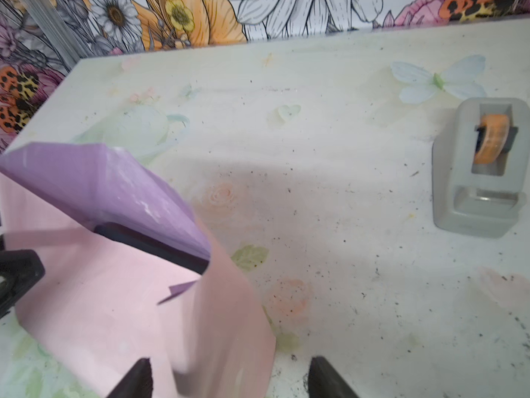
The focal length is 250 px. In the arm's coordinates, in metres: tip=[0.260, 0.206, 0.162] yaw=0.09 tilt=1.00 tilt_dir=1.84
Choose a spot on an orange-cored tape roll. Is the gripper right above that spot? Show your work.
Orange-cored tape roll: pixel (495, 123)
Spot straight below the gripper: (275, 375)
Offset right in the image ≈ 0.210 m
Offset up in the image ≈ 0.174 m
Image right, in the arm's axes = (cos(yaw), sin(yaw)) = (cos(0.09), sin(0.09)) = (0.996, 0.090)
Image up, in the arm's axes = (-sin(yaw), cos(yaw)) = (-0.090, 0.996)
Move = offset right × image right + offset up × image up = 0.210 × (0.996, 0.090) + 0.174 × (-0.090, 0.996) = (0.193, 0.192) m
New position = tip + move = (0.260, 0.206) + (0.193, 0.192) = (0.453, 0.398) m
Distance to move = √(0.193² + 0.192²) = 0.272 m
Lined up (within 0.02 m)? 0.272 ≥ 0.02, so no
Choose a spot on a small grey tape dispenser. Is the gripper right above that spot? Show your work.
Small grey tape dispenser: pixel (477, 185)
Spot straight below the gripper: (275, 375)
Offset right in the image ≈ 0.195 m
Offset up in the image ≈ 0.135 m
Image right, in the arm's axes = (cos(yaw), sin(yaw)) = (cos(0.09), sin(0.09)) = (0.996, 0.090)
Image up, in the arm's axes = (-sin(yaw), cos(yaw)) = (-0.090, 0.996)
Move = offset right × image right + offset up × image up = 0.195 × (0.996, 0.090) + 0.135 × (-0.090, 0.996) = (0.182, 0.152) m
New position = tip + move = (0.260, 0.206) + (0.182, 0.152) = (0.442, 0.358) m
Distance to move = √(0.182² + 0.152²) = 0.237 m
Lined up (within 0.02 m)? 0.237 ≥ 0.02, so no
